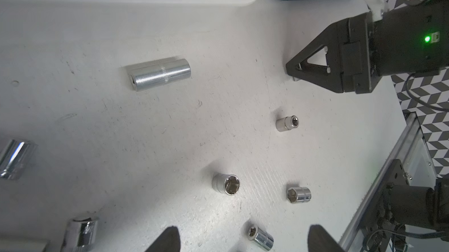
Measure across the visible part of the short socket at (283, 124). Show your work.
Actual size ≈ 2.7 cm
Edges: (276, 127), (298, 120)
Apparent size = sqrt((298 - 276)^2 + (127 - 120)^2) = 23 px
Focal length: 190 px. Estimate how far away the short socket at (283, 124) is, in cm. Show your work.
Distance = focal length * actual size / apparent size = 190 * 2.7 / 23 = 22.3 cm
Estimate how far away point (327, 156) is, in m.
0.281
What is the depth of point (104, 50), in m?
0.149
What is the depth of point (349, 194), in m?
0.296
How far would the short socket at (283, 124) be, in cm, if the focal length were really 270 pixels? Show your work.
Distance = focal length * actual size / apparent size = 270 * 2.7 / 23 = 31.7 cm
